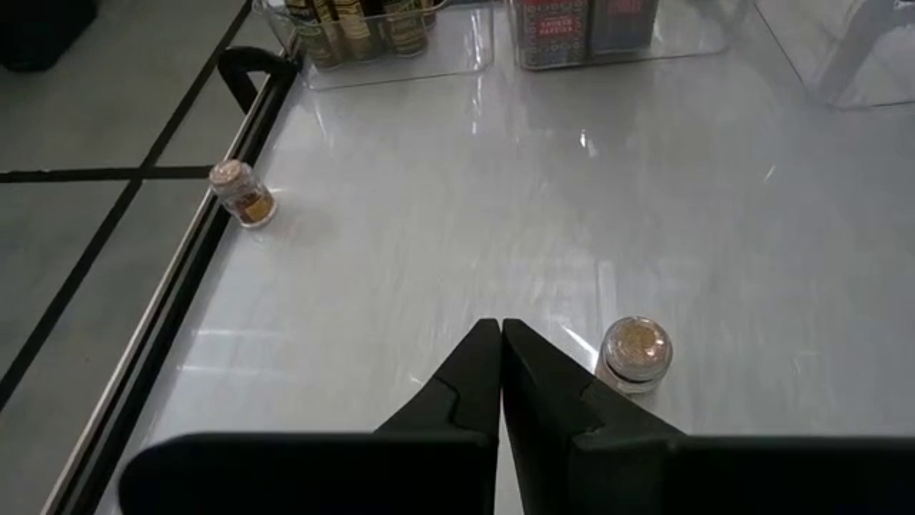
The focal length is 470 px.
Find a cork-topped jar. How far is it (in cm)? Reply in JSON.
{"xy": [632, 351], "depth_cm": 26.4}
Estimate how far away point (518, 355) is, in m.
0.084
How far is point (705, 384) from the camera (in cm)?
30.4
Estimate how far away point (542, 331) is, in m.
0.343
